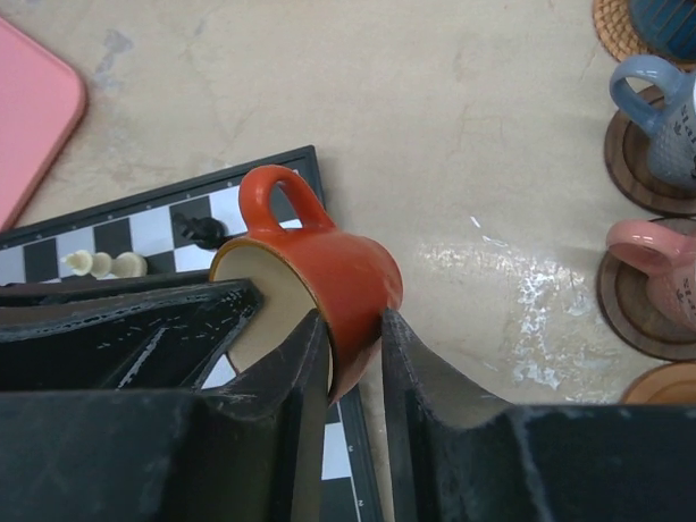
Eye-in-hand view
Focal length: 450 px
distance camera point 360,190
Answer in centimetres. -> 33.3 centimetres.
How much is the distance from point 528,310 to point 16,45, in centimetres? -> 50.9 centimetres.
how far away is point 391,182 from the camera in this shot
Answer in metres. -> 0.328 metres.
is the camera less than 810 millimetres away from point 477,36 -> Yes.
